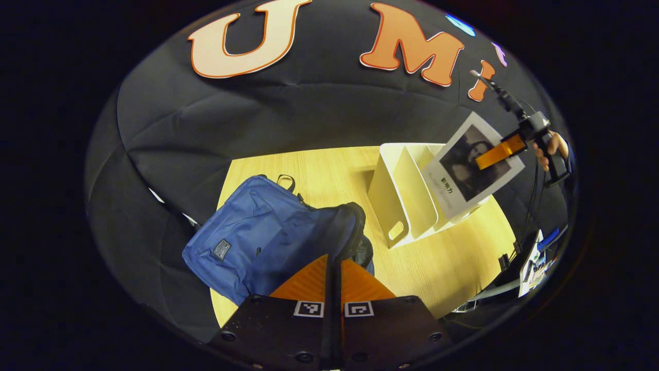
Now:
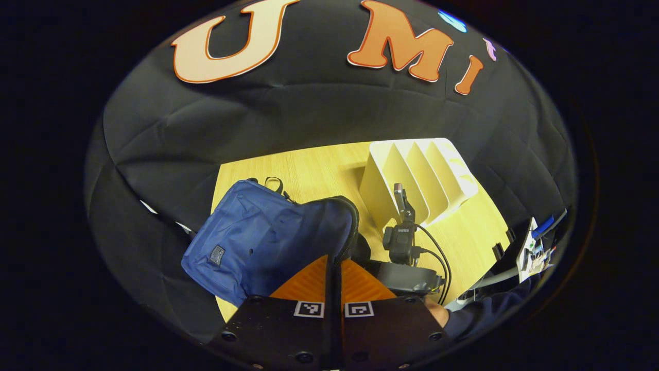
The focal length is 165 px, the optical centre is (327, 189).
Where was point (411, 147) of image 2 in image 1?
[422, 151]
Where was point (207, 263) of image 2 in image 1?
[210, 256]
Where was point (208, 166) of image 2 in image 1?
[219, 160]
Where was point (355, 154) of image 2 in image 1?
[366, 157]
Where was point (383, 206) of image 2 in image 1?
[391, 209]
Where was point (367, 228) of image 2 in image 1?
[374, 231]
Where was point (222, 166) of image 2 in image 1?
[234, 161]
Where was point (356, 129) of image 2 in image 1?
[368, 131]
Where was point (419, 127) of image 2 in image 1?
[432, 132]
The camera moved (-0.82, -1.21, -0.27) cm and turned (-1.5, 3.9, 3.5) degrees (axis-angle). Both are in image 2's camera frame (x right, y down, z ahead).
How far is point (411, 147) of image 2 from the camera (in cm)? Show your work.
Same point in image 1: (422, 151)
Lens distortion: too large to triangulate
Estimated depth ≈ 43.6 cm
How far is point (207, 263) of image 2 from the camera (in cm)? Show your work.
Same point in image 1: (210, 256)
Lens distortion: too large to triangulate
Estimated depth ≈ 24.1 cm
